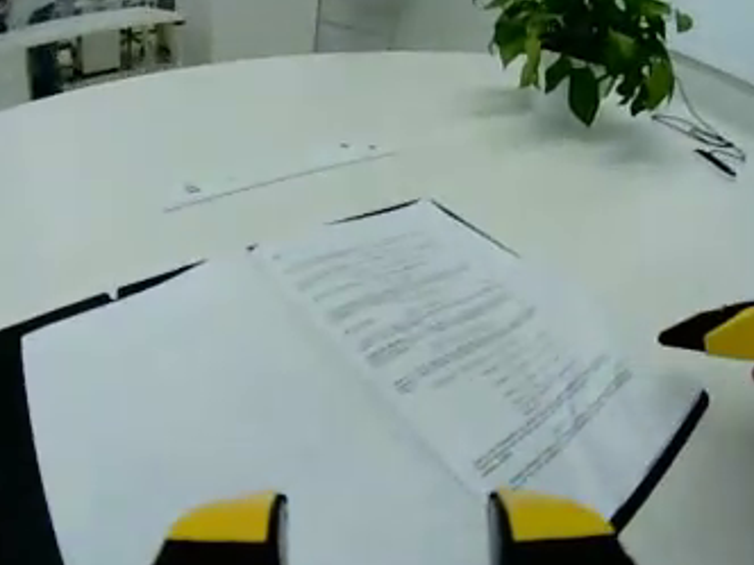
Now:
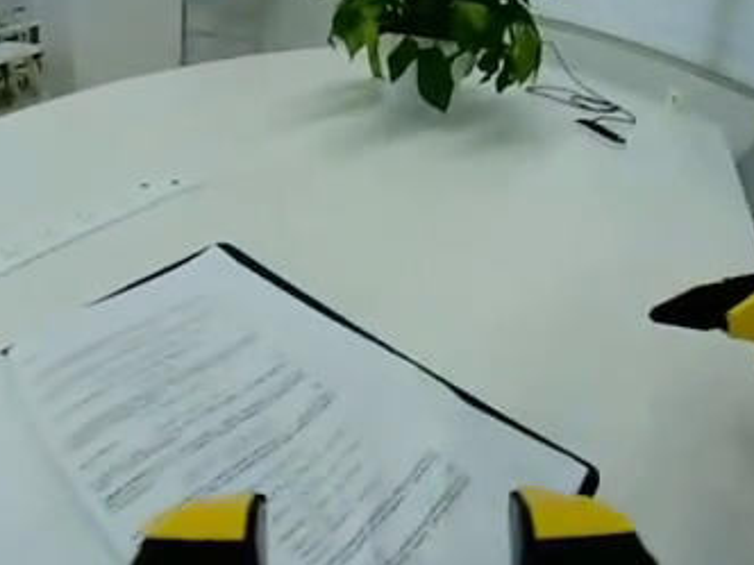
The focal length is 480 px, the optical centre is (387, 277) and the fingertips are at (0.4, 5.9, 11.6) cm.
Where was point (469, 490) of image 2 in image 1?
[630, 383]
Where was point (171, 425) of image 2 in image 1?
[418, 312]
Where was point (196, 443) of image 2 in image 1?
[437, 327]
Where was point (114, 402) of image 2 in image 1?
[368, 292]
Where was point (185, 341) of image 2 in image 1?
[414, 259]
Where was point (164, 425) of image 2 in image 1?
[413, 311]
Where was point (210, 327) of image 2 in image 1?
[432, 254]
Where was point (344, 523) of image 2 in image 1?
[547, 391]
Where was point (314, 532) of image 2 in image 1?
[526, 393]
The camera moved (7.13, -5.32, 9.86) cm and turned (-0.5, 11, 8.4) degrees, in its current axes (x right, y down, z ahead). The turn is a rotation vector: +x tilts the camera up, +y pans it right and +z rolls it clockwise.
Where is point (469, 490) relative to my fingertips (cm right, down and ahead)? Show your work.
Match in image 1: (630, 383)
Lens distortion: noticeable, but triangulation still works here
With the camera's turn undone = (630, 383) rotated by (0.5, -11, -8.4) degrees = (535, 343)
Parallax in y = 343 - 490 = -147 px
Pixels from centre = 343 - 277 = 66 px
Depth = (focal length * move down - pixels from centre * move ahead) / parallax = (480 * (-5.32) - 66 * 9.86) / (-147) = (-2553.6 - 650.76) / (-147) = -3204.36 / (-147) = 21.8 cm
Right of the camera ~ 4.1 cm
Down from the camera ~ 10.5 cm
From the fingertips = (right, down, depth) - fingertips = (4.1, 10.5, 21.8) - (0.4, 5.9, 11.6) = (3.7, 4.6, 10.2) cm
Between the fingers? no
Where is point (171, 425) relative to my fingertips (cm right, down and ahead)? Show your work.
Match in image 1: (418, 312)
Lens distortion: too large to triangulate
Depth ~ 21.8 cm
Right of the camera ~ -11.0 cm
Down from the camera ~ 7.5 cm
From the fingertips = (right, down, depth) - fingertips = (-11.0, 7.5, 21.8) - (0.4, 5.9, 11.6) = (-11.4, 1.6, 10.2) cm
Between the fingers? no
